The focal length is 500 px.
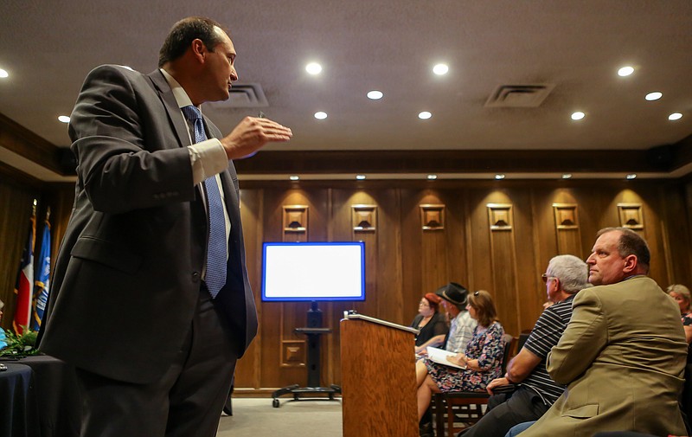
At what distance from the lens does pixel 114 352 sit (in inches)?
33.5

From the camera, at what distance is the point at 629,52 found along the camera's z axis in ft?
13.7

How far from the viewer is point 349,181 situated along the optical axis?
6918 mm

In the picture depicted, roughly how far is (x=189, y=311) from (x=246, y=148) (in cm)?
34

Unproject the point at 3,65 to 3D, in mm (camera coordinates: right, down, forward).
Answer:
(-2916, -1302, 4250)

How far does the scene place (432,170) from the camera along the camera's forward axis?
6.64 m

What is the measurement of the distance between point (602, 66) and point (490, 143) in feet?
6.72

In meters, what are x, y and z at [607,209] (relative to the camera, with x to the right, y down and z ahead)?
(3.66, -0.12, 6.99)

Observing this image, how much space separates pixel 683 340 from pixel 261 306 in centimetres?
544

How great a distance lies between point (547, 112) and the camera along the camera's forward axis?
5.39 meters

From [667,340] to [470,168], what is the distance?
5185mm

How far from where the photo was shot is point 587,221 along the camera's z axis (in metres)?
6.93

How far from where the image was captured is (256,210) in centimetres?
686

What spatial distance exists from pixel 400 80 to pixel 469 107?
1.02m

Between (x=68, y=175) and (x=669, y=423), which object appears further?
(x=68, y=175)

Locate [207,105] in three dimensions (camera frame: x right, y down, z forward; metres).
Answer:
(-1.42, -1.16, 5.11)

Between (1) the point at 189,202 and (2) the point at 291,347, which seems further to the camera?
(2) the point at 291,347

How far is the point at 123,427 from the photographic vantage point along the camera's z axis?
32.9 inches

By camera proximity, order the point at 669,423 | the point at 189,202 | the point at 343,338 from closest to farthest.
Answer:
the point at 189,202
the point at 669,423
the point at 343,338

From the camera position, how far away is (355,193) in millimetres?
6949

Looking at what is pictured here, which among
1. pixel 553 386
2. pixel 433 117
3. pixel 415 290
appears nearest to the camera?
pixel 553 386

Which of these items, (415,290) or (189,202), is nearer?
(189,202)

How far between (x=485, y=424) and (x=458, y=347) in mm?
1800
